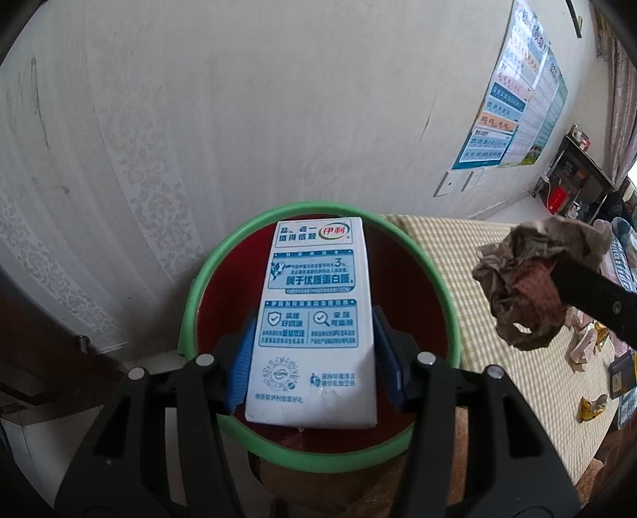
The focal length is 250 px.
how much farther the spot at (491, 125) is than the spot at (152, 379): 434 mm.
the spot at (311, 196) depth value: 419 mm.
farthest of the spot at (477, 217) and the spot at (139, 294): The spot at (477, 217).
